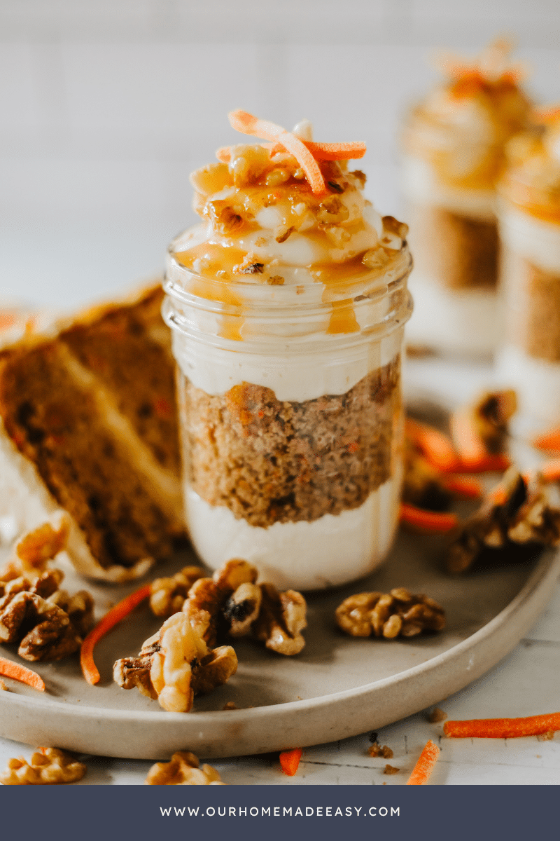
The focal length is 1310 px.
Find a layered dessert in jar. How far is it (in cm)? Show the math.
Location: (288, 361)
Edge pixels: (281, 129), (298, 586)
Size in the image = √((298 − 281)² + (586 − 129)²) = 457 px
True size ≈ 13.3 cm
Distance from the camera = focal length × true size / size in the image = 1310 × 13.3 / 457 = 38.1 cm
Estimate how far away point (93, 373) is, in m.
0.454
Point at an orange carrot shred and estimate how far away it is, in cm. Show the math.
Location: (106, 628)
Edge pixels: (81, 670), (144, 584)
Size in the image = √((144 − 81)² + (670 − 584)²) = 107 px
True size ≈ 3.2 cm
Distance from the camera = focal length × true size / size in the image = 1310 × 3.2 / 107 = 39.2 cm
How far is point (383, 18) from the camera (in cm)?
73.4
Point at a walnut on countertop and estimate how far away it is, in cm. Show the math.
Location: (176, 666)
Edge pixels: (113, 674), (236, 657)
Size in the image = √((236 − 113)² + (674 − 657)²) = 124 px
True size ≈ 3.4 cm
Distance from the camera = focal length × true size / size in the image = 1310 × 3.4 / 124 = 35.9 cm
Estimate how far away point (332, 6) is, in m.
0.739
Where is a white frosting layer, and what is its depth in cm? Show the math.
Location: (283, 366)
Edge pixels: (180, 366), (400, 352)
Size in the image = √((400 − 180)² + (366 − 352)²) = 220 px
True size ≈ 6.4 cm
Distance from the camera = focal length × true size / size in the image = 1310 × 6.4 / 220 = 38.1 cm
